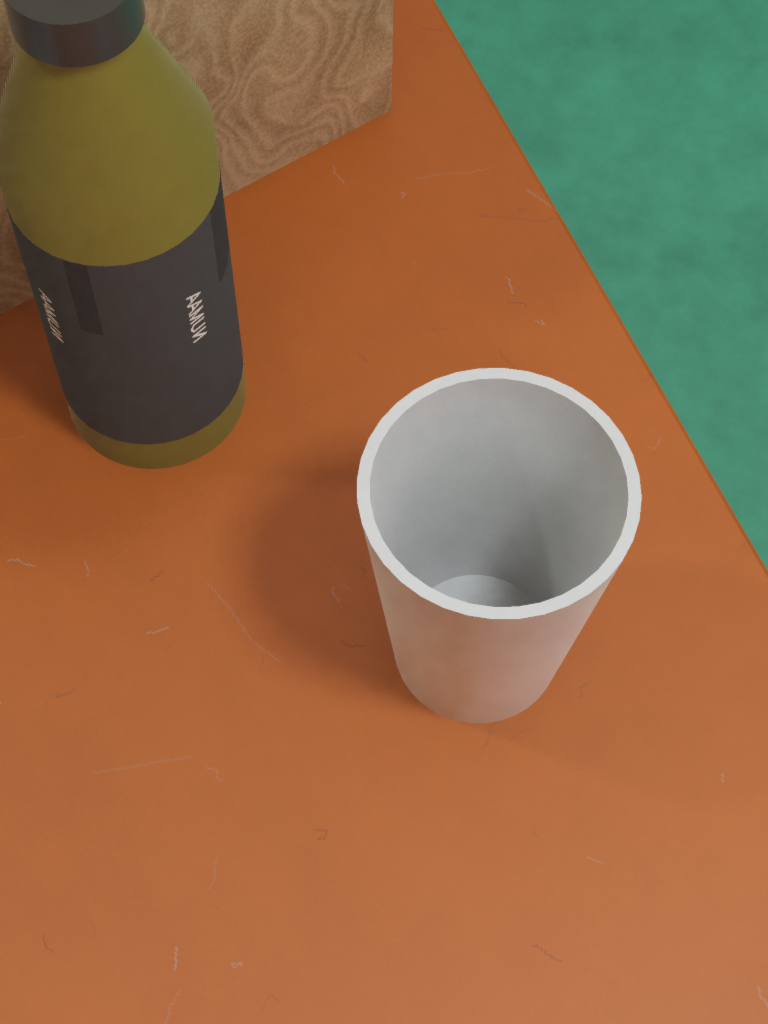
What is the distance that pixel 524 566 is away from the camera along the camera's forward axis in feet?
1.553

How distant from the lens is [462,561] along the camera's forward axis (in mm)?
479

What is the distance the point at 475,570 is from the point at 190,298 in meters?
0.114

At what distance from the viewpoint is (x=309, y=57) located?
521mm

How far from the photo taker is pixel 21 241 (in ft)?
1.390

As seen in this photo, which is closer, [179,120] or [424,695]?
[179,120]

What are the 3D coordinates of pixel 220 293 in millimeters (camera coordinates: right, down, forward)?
(-44, -58, 452)

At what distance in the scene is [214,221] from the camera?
1.401 ft

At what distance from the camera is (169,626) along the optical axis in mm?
482

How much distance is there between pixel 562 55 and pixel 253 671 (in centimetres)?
133.3

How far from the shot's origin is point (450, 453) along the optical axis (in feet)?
1.418

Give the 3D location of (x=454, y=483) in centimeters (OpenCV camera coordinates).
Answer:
(1.9, -0.7, 44.5)

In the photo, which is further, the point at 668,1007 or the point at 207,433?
the point at 207,433

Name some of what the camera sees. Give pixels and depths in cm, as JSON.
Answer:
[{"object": "cup", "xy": [493, 533], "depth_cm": 46.6}]

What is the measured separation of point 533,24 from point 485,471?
1.362m

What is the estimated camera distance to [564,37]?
1.703 metres

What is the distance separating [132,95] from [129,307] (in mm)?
64

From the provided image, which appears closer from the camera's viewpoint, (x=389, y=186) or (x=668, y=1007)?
(x=668, y=1007)
